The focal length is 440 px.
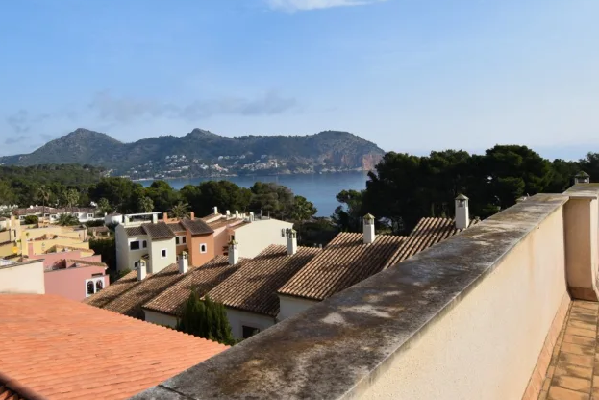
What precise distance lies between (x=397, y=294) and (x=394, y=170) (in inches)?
1665

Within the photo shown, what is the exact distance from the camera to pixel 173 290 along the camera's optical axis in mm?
18367

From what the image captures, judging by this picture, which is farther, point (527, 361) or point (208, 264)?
point (208, 264)

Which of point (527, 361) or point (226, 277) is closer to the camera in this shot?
point (527, 361)

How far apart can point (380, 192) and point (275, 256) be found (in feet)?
87.4

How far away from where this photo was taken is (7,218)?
53591 millimetres

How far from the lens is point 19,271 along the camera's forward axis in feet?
31.9

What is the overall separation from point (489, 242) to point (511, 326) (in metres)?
0.46

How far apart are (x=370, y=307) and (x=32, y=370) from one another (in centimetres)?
367

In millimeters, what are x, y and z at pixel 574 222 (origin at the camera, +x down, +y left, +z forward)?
(210, -2620, 4467)

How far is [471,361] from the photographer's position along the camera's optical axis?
73.2 inches

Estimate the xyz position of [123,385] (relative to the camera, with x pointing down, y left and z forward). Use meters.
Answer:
(1.58, 1.51, 3.77)

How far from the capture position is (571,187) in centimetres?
548

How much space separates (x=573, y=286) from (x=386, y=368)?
387 cm

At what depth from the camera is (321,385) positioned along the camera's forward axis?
1106mm

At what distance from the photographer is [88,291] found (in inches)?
1041

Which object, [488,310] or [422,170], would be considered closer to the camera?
[488,310]

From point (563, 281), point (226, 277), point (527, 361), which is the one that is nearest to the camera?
point (527, 361)

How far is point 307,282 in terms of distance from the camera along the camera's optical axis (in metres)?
14.0

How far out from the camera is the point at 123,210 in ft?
228

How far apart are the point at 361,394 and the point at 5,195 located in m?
73.0

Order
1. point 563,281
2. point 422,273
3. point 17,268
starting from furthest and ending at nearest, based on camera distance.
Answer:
1. point 17,268
2. point 563,281
3. point 422,273

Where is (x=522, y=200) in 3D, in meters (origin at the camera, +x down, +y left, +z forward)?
(0.00, -2.18, 4.53)
